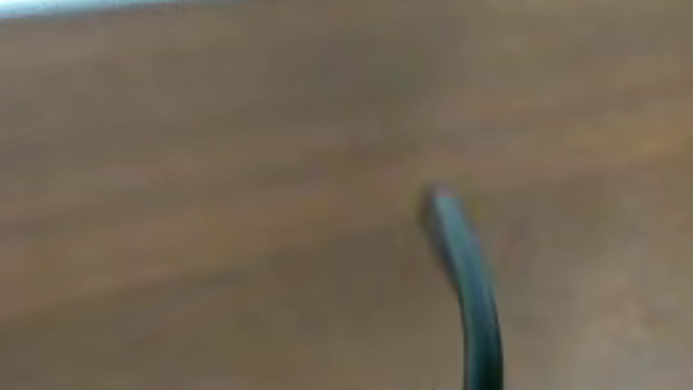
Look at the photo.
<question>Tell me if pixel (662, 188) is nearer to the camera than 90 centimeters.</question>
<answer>Yes</answer>
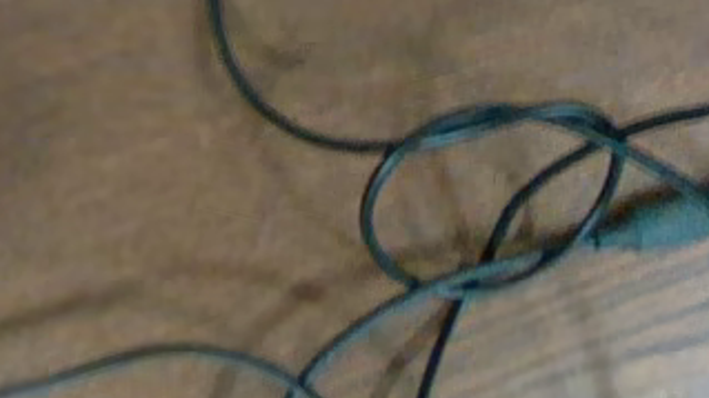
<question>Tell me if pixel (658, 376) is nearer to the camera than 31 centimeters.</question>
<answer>Yes</answer>
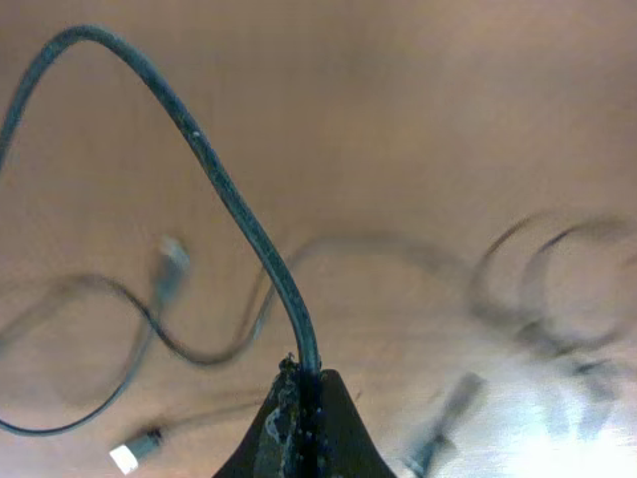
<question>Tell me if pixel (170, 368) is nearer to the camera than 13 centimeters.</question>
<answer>No</answer>
